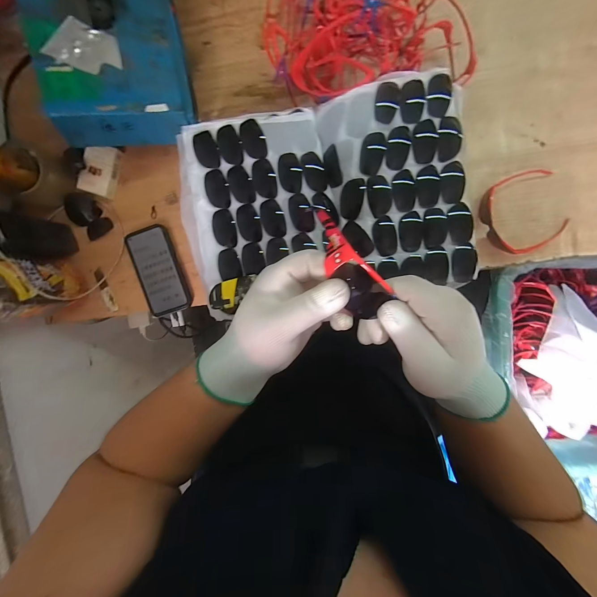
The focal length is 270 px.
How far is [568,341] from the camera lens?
54.4cm

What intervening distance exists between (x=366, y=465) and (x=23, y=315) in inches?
21.21

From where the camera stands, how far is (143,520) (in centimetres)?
21.5

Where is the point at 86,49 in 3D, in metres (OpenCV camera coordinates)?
(-0.297, -0.350, 0.372)

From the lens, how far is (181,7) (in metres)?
0.47

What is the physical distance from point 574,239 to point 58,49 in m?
0.86

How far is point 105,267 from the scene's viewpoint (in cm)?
51.7

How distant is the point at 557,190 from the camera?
1.524 feet

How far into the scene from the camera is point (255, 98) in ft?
1.58

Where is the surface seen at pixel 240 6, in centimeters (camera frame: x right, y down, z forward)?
(-10.5, -52.7, 47.9)

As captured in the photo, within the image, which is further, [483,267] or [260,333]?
[483,267]

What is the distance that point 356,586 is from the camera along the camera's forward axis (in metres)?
0.18

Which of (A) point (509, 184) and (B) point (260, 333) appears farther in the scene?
(A) point (509, 184)

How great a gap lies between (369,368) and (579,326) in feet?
1.77

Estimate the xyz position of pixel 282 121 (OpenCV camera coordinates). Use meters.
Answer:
(-0.022, -0.244, 0.366)

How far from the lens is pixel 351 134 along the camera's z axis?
14.40 inches

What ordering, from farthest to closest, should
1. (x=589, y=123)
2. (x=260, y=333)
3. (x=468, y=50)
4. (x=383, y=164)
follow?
(x=589, y=123) > (x=468, y=50) > (x=383, y=164) > (x=260, y=333)

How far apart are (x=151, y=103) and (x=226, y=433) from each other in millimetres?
472

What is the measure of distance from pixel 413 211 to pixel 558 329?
1.512 ft

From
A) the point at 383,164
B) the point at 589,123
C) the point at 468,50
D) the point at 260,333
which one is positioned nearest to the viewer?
the point at 260,333

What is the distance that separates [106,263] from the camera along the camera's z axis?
51.7 cm

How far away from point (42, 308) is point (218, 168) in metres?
0.37

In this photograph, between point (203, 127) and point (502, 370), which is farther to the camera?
point (502, 370)
